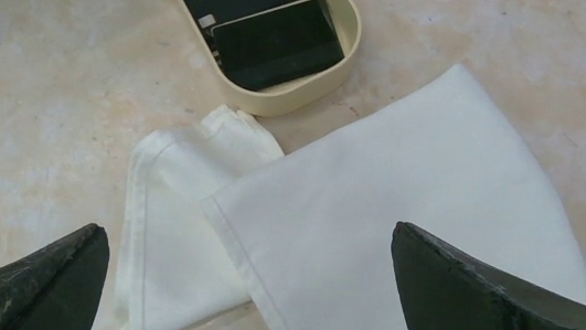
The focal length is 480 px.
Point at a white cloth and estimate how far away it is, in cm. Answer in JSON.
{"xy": [428, 166], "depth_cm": 29.1}
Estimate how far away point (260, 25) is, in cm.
34.4
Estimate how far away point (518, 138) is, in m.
0.294
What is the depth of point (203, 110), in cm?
34.5
